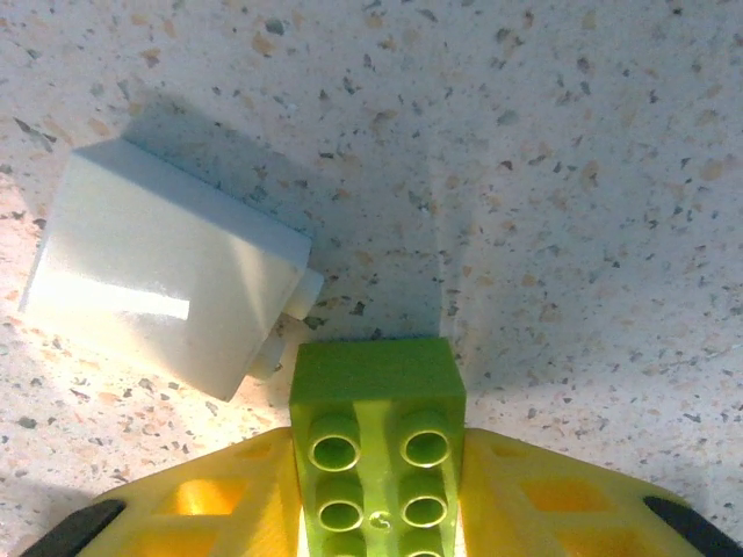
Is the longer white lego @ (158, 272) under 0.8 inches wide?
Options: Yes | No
No
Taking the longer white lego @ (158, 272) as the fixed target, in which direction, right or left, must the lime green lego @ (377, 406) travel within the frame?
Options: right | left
left
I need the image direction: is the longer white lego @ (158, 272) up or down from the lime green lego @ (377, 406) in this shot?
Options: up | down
up
